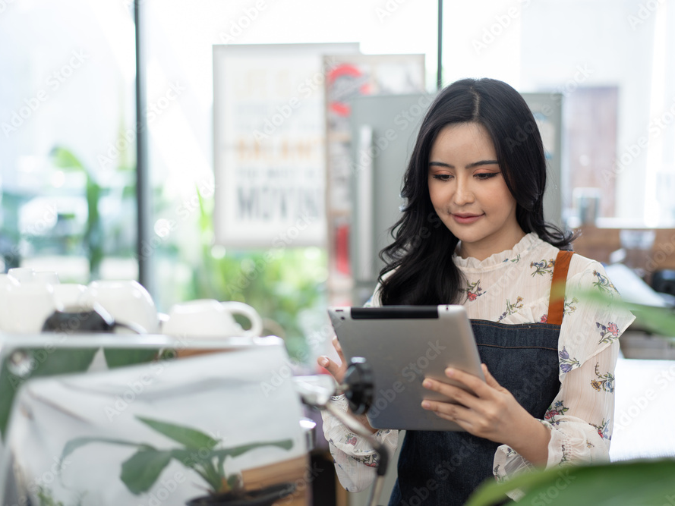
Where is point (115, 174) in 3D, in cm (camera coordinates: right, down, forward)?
(-127, -45, 392)

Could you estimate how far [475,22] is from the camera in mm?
3612

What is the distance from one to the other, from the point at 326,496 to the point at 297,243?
1487mm

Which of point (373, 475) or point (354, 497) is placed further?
point (354, 497)

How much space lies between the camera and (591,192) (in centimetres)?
393

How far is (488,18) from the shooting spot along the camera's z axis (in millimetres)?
3656

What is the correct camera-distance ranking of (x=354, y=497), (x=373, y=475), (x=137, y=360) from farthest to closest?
(x=354, y=497), (x=373, y=475), (x=137, y=360)

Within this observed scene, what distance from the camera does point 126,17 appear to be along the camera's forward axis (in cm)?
384

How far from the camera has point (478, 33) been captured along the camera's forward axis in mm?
3637

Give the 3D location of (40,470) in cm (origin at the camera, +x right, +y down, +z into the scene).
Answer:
(-27, 20, 62)

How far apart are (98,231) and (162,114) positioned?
76 centimetres

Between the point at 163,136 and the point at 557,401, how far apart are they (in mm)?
3257

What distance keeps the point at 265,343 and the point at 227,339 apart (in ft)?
0.12

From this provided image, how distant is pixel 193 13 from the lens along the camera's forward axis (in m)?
3.86

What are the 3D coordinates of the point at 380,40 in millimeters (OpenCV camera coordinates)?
(228, -1140, 3679)

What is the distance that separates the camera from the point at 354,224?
2.72 meters

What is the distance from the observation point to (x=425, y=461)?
1236 millimetres

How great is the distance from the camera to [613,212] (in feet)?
14.7

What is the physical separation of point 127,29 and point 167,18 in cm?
23

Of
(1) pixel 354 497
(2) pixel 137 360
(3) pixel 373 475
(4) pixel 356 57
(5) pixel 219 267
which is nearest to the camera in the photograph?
(2) pixel 137 360

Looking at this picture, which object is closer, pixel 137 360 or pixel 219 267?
pixel 137 360

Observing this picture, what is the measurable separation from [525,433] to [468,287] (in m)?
0.36

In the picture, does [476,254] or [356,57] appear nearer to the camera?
[476,254]
